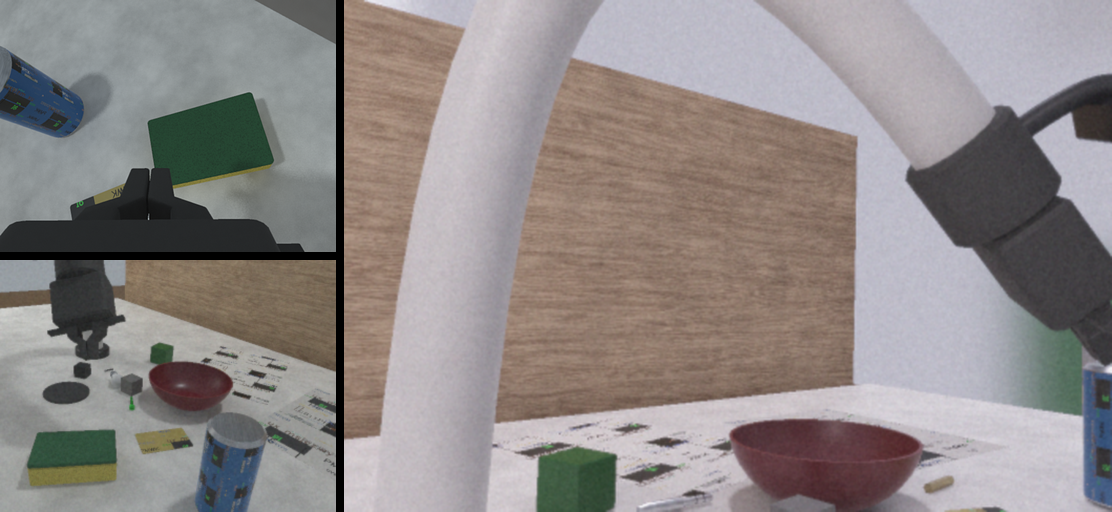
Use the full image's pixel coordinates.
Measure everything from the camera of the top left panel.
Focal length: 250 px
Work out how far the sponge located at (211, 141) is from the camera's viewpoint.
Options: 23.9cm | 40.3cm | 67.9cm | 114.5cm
23.9cm
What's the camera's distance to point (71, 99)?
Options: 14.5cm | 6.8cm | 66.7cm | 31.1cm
31.1cm
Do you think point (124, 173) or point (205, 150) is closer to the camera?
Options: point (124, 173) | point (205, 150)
point (205, 150)
